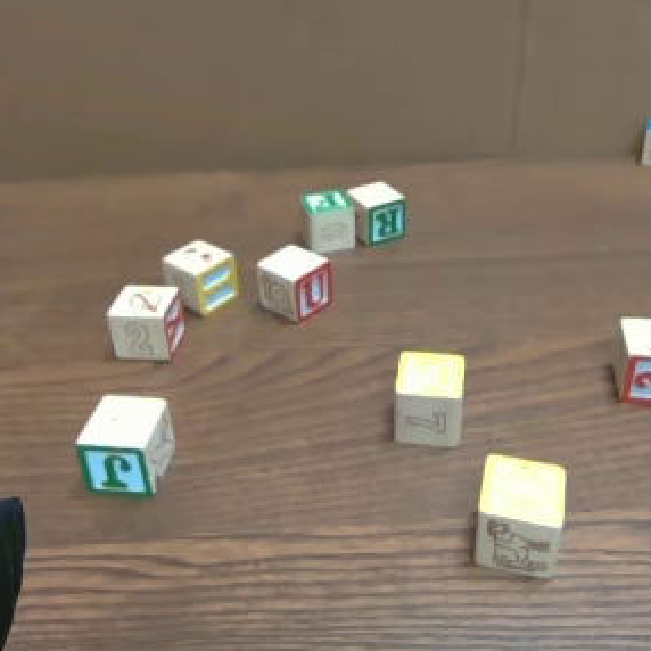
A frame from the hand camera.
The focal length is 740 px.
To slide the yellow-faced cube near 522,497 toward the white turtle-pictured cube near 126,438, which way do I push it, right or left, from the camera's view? left
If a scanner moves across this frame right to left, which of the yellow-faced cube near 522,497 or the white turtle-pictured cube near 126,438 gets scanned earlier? the yellow-faced cube
